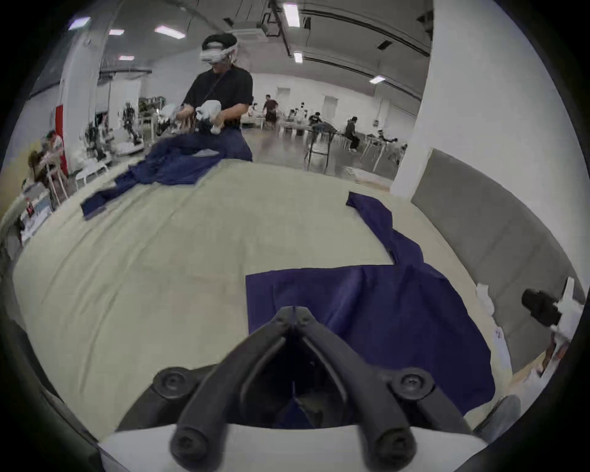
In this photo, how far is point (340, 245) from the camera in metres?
0.447

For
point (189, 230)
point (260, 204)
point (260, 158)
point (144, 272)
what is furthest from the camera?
point (260, 158)

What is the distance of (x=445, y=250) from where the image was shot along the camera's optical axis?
0.565m

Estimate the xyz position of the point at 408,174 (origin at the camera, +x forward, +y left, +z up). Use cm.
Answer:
(116.0, -90.9, 50.1)

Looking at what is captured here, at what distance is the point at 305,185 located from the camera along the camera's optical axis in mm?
727

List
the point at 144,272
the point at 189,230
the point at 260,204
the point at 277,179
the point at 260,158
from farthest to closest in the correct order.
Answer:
1. the point at 260,158
2. the point at 277,179
3. the point at 260,204
4. the point at 189,230
5. the point at 144,272

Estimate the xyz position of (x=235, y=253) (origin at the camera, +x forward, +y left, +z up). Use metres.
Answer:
(0.354, 0.127, -0.035)

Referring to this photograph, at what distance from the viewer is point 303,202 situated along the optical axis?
59.0 centimetres

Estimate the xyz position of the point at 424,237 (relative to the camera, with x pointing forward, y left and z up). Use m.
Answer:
(0.599, -0.536, -0.006)

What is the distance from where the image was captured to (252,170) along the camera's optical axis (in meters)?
0.771

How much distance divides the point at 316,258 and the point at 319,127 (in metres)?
2.767

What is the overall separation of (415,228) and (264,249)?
2.141 feet

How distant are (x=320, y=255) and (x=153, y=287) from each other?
0.360 metres

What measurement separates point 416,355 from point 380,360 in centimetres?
6.6

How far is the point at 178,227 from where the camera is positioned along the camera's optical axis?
14.82 inches

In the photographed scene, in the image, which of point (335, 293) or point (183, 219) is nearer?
point (335, 293)

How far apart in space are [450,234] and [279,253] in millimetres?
818

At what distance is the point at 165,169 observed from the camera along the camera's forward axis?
2.016 feet

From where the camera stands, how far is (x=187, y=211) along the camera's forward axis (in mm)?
435

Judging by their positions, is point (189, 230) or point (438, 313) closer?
point (438, 313)

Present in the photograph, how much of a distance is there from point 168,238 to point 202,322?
0.754 ft

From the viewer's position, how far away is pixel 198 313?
235mm
